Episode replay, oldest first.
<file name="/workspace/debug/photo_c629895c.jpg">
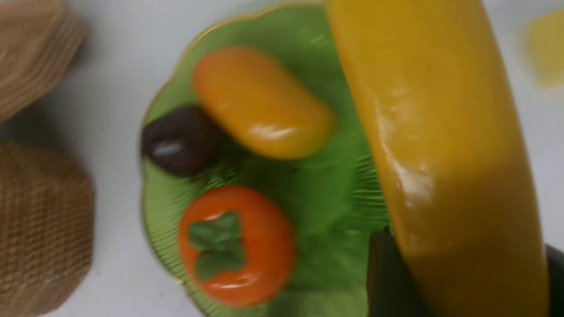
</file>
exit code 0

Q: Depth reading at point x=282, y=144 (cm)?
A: 28.3
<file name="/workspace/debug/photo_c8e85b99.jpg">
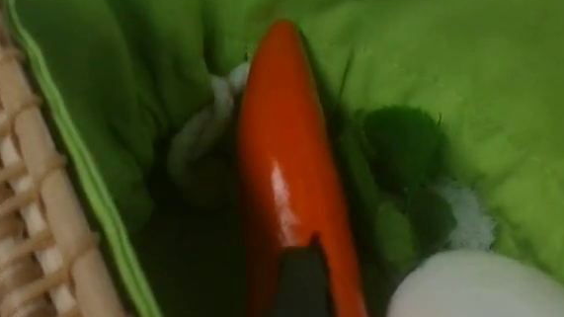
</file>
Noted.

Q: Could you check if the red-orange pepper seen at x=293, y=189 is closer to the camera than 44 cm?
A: yes
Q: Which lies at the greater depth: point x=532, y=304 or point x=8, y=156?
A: point x=532, y=304
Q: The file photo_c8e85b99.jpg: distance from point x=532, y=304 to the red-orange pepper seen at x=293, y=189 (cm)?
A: 6.0
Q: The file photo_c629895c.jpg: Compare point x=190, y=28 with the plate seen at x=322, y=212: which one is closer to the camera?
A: plate seen at x=322, y=212
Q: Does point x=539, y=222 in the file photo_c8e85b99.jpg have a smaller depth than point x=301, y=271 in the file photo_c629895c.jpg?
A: yes
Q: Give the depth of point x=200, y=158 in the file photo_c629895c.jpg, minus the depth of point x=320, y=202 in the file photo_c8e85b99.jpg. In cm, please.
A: 8.0
